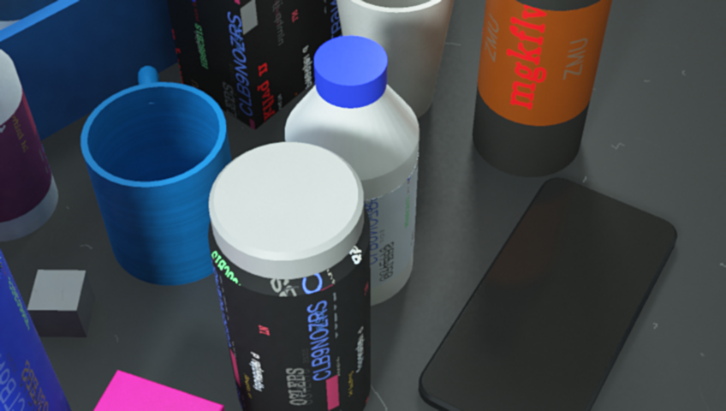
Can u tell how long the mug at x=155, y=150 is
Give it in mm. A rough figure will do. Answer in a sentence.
From one end to the other, the mug at x=155, y=150 is roughly 99 millimetres.

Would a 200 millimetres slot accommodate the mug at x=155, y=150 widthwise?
yes

